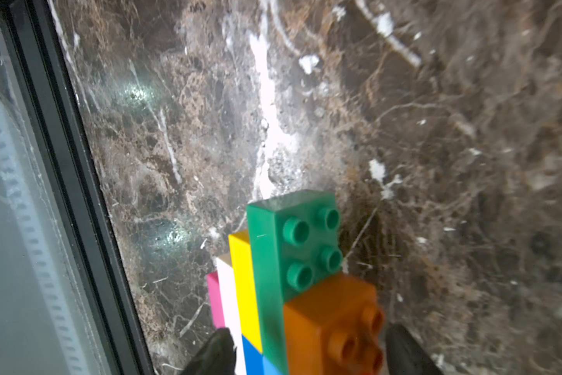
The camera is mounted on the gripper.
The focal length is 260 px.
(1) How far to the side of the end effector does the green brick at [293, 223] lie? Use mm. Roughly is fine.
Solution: left by 6mm
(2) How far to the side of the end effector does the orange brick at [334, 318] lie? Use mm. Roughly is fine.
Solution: right by 8mm
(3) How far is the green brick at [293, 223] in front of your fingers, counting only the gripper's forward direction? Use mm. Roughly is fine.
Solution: approximately 14mm
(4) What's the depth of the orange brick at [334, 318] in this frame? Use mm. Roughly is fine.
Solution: approximately 85mm
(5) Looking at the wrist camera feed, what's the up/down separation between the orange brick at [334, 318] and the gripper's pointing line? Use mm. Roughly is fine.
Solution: up by 16mm
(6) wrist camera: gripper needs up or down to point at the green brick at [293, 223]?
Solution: up
